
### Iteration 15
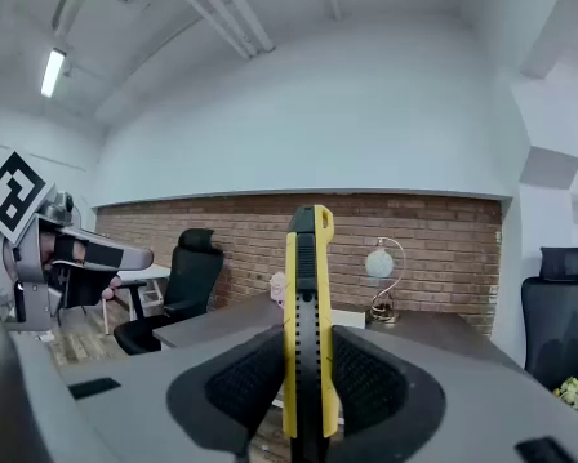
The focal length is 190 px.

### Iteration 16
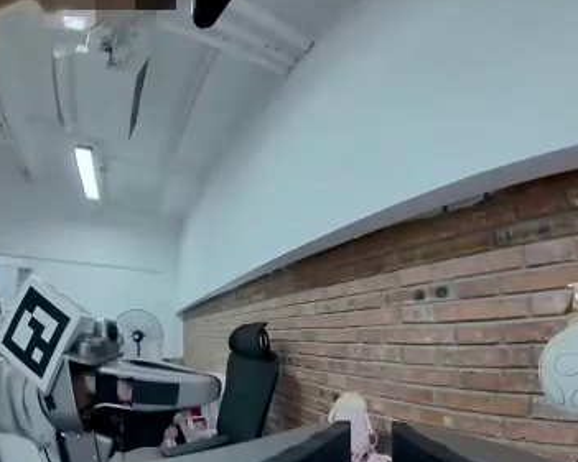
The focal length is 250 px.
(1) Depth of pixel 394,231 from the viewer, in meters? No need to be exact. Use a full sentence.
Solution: From the viewpoint of this photo, pixel 394,231 is 0.8 meters away.
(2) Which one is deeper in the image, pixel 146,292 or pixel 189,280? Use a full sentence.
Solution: As for pixel 189,280 and pixel 146,292, the farther away is pixel 146,292.
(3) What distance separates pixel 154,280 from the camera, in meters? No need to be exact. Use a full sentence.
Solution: The distance between the camera and pixel 154,280 comes out to 3.9 meters.
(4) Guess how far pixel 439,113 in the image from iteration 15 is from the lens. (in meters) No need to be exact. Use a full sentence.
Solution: In camera coordinates, pixel 439,113 in the image from iteration 15 has a depth of 0.8 meters.
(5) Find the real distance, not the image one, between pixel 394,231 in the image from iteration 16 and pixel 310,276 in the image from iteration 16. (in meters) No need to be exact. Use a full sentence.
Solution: The 3D distance between pixel 394,231 in the image from iteration 16 and pixel 310,276 in the image from iteration 16 comes to 0.5 meters.
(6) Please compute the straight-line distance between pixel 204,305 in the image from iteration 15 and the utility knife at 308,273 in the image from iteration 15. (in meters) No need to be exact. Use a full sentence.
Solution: Taking depth into account, pixel 204,305 in the image from iteration 15 and the utility knife at 308,273 in the image from iteration 15 are 1.3 meters apart.
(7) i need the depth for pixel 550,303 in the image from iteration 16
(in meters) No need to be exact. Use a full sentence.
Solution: The z-distance from the camera to pixel 550,303 in the image from iteration 16 is 0.3 meters.
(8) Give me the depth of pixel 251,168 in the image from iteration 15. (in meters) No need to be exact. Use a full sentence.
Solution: Relative to the camera, pixel 251,168 in the image from iteration 15 sits at a depth of 1.3 meters.
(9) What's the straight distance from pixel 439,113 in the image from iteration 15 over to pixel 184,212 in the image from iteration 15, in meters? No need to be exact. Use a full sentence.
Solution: In the real scene, pixel 439,113 in the image from iteration 15 and pixel 184,212 in the image from iteration 15 are separated by 2.1 meters, point to point.
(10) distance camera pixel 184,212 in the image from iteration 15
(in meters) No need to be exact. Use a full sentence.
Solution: The camera sees pixel 184,212 in the image from iteration 15 at a depth of 1.7 meters.
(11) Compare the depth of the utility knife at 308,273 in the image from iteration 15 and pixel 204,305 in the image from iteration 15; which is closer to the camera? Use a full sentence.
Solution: Of pixel 204,305 in the image from iteration 15 and the utility knife at 308,273 in the image from iteration 15, the one nearer the lens is the utility knife at 308,273 in the image from iteration 15.
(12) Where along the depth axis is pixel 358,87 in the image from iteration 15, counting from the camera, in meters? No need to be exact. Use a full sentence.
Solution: From the lens, pixel 358,87 in the image from iteration 15 is about 1.0 meters away.
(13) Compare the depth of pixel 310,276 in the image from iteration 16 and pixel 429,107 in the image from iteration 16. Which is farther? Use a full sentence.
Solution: Comparing how far pixel 310,276 in the image from iteration 16 and pixel 429,107 in the image from iteration 16 are from the camera, the farther is pixel 310,276 in the image from iteration 16.
